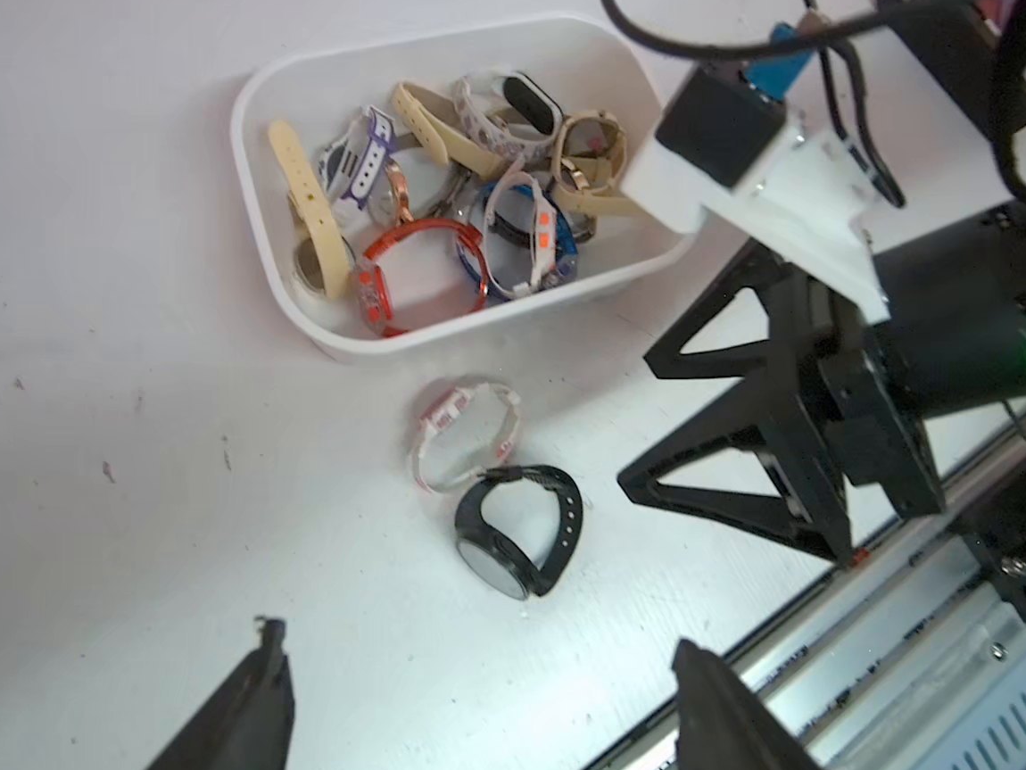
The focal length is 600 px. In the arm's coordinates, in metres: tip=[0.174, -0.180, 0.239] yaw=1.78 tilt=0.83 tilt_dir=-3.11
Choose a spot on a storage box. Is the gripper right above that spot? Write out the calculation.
Storage box: at (245, 169)
Spot straight below the gripper: (394, 611)
Error right in the image: about -0.085 m
Error up in the image: about 0.193 m
Image right, in the arm's axes = (cos(yaw), sin(yaw)) = (cos(1.78), sin(1.78)) = (-0.208, 0.978)
Image up, in the arm's axes = (-sin(yaw), cos(yaw)) = (-0.978, -0.208)
Move = error right * image right + error up * image up = -0.085 * (-0.208, 0.978) + 0.193 * (-0.978, -0.208) = (-0.171, -0.123) m
Goal = tip + move = (0.174, -0.180) + (-0.171, -0.123) = (0.003, -0.303) m
Distance to move = sqrt((-0.171)^2 + (-0.123)^2) = 0.211 m
Lined up (within 0.02 m)? 0.211 >= 0.02, so no
